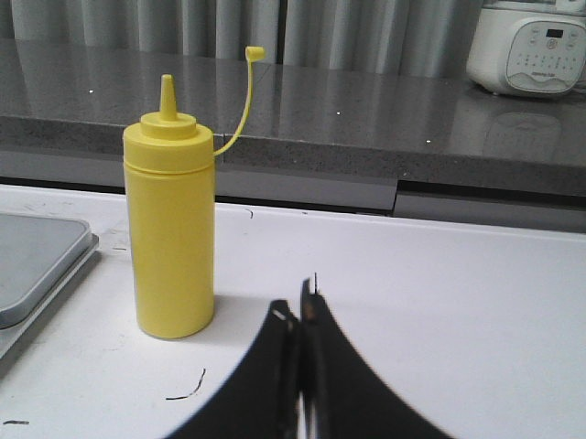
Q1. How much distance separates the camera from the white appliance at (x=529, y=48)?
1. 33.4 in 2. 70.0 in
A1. 1. 33.4 in

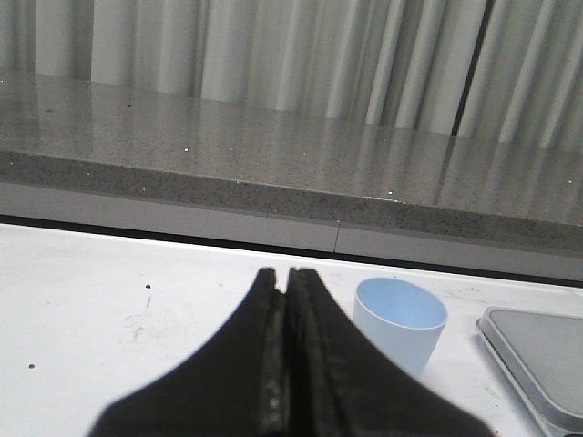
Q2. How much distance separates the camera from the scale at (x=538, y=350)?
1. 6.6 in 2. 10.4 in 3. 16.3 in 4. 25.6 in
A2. 3. 16.3 in

